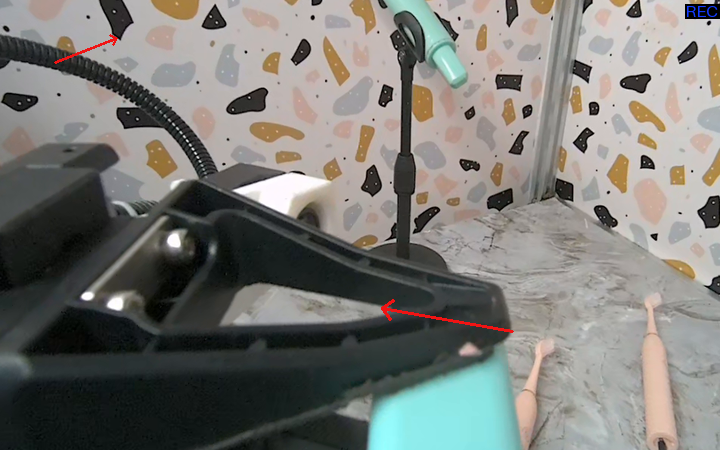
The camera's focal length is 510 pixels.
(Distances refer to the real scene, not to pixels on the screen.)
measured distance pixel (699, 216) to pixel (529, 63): 331 millimeters
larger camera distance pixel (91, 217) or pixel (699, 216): pixel (699, 216)
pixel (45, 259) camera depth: 94 millimeters
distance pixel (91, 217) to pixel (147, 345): 36 millimeters
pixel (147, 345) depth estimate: 81 millimeters
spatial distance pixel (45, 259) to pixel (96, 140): 556 millimeters
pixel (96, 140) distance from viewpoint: 597 millimeters
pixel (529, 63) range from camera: 764 millimeters
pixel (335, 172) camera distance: 717 millimeters
